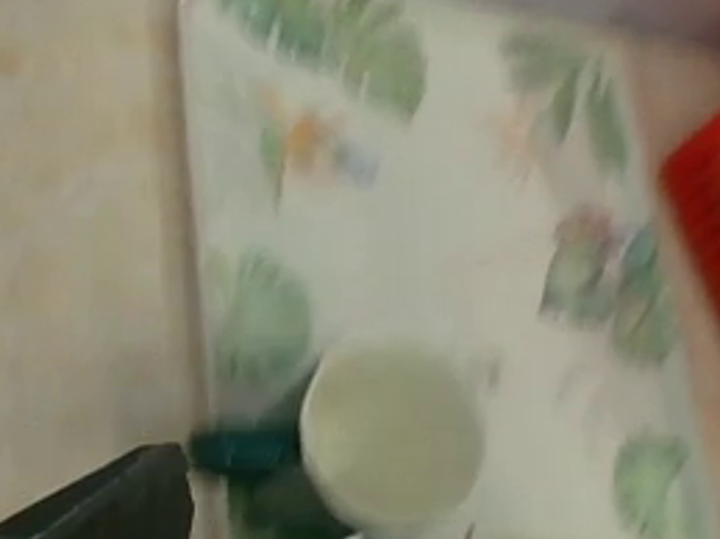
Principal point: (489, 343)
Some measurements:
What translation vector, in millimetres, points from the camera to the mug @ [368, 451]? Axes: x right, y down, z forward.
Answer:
-48, 43, 436
